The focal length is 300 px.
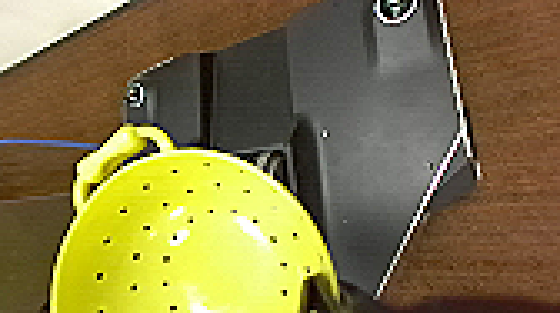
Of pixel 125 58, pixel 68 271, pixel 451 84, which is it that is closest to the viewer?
pixel 68 271

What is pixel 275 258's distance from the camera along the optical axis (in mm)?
142

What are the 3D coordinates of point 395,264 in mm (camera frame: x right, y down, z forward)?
(145, 137, 379)

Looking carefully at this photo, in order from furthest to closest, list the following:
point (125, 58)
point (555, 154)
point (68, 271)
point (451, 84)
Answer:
point (125, 58), point (555, 154), point (451, 84), point (68, 271)

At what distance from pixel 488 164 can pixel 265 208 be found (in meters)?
0.617

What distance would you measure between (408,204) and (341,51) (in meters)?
0.243

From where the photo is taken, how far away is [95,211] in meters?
0.125

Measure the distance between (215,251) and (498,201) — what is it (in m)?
0.636

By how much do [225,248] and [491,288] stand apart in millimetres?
660

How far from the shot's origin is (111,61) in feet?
3.770

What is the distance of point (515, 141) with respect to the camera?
57.6 cm

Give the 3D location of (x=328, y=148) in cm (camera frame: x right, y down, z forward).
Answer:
(7.2, -1.2, 44.4)

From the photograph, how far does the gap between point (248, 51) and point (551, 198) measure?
0.626 metres

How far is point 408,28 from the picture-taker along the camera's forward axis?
0.416m

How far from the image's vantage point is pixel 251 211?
0.140m

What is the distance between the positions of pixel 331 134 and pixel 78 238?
1.197 feet

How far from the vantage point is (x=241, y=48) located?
0.607 metres

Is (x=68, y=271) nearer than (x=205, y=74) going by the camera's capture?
Yes

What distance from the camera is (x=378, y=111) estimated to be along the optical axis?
16.61 inches

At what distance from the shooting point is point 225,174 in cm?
12.9

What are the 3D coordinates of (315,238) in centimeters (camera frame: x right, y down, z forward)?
(1.4, 3.3, 12.2)

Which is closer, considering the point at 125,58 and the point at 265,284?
the point at 265,284

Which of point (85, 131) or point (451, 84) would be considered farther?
point (85, 131)
